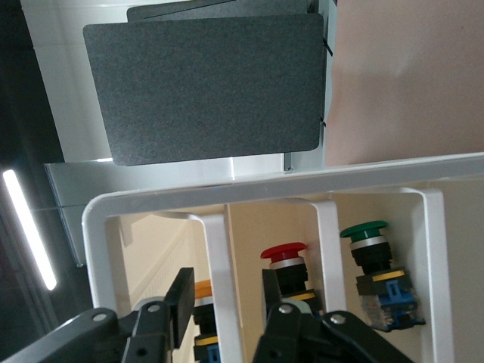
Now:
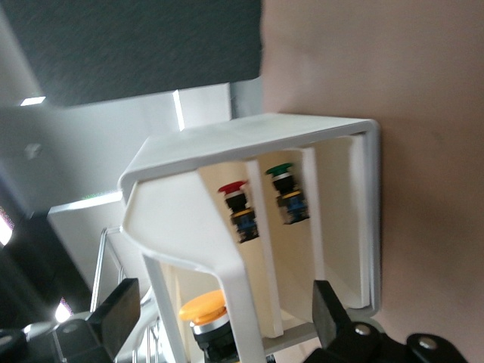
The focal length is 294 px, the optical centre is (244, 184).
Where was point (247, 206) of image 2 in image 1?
[308, 286]
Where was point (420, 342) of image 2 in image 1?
on the gripper
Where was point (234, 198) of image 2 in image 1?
[287, 269]
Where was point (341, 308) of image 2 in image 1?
on the gripper
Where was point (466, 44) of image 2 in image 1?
out of view
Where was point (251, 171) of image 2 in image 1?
[323, 222]
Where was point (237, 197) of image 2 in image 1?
[292, 269]
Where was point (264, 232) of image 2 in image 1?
hidden
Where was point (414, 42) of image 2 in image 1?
out of view
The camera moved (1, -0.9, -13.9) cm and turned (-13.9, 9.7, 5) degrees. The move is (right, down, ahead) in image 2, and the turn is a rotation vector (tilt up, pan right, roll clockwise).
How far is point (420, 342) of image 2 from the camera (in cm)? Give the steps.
Same point in image 1: it moves with the camera, so can't triangulate
Depth: about 9.6 cm
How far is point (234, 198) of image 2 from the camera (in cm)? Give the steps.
Same point in image 1: (287, 269)
Lens distortion: small
Without the rotation = (287, 269) rotated by (13.9, -9.7, -5) degrees = (240, 193)
Shift in x = 240 - 234 = 6 px, too small to triangulate
Depth: about 37.8 cm
